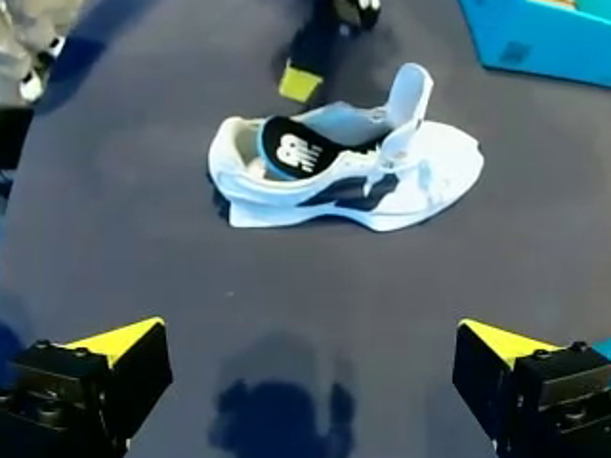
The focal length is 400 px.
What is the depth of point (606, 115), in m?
0.53
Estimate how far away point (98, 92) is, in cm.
48.2
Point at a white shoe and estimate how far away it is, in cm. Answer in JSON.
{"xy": [382, 168], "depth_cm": 36.0}
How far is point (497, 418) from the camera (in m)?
0.08
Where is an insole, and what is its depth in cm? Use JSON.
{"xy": [296, 151], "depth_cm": 36.2}
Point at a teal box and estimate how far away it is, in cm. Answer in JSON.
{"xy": [598, 41], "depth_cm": 46.0}
